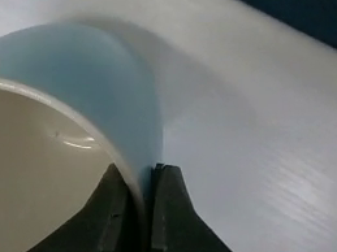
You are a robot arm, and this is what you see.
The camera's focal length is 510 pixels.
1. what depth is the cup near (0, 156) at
19 cm
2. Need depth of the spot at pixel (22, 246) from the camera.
18 cm
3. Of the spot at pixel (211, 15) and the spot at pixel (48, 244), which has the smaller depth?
the spot at pixel (48, 244)
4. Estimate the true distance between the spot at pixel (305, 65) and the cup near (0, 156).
12 cm
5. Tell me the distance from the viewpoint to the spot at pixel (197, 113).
22 cm
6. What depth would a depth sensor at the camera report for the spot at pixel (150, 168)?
14 cm
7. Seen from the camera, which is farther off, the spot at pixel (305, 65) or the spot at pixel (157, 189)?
the spot at pixel (305, 65)
